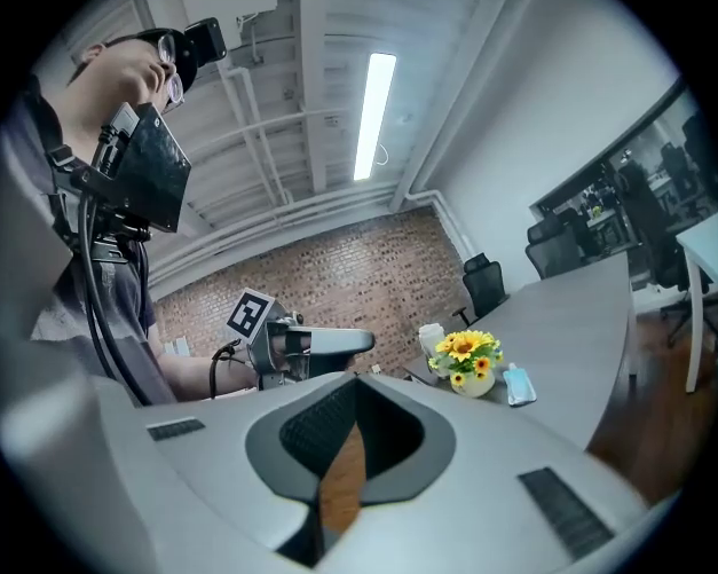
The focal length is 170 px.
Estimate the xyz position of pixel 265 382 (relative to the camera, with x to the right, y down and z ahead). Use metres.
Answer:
(-0.104, 0.107, 0.165)

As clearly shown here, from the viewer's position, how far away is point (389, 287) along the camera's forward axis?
2192 mm

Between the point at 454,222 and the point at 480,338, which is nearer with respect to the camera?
the point at 480,338

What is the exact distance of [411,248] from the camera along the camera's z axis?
2360 mm

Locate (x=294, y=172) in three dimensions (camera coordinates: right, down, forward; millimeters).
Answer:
(-770, -1381, 1777)

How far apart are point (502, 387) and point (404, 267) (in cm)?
204.4

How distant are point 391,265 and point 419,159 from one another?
1319mm

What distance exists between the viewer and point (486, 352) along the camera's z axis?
1.075 feet

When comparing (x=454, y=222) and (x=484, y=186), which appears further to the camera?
(x=454, y=222)

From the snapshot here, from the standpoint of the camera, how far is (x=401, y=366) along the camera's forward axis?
6.484 feet

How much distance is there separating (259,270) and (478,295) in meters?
2.689

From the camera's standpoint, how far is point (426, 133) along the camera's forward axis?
1.294 meters

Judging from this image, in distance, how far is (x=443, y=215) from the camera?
87.39 inches

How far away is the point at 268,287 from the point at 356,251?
1.230 m

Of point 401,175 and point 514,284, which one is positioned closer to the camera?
point 514,284

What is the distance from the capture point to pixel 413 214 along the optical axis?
2509 mm

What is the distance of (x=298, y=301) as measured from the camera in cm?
203.0

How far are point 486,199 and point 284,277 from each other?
268.4 cm

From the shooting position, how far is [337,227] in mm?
2304

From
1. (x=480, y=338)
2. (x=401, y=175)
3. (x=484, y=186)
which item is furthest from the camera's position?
(x=401, y=175)

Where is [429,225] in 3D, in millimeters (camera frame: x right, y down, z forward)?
(1108, -959, 2497)

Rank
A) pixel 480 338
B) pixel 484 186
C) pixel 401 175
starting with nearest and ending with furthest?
pixel 480 338
pixel 484 186
pixel 401 175

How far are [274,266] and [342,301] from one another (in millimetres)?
1011
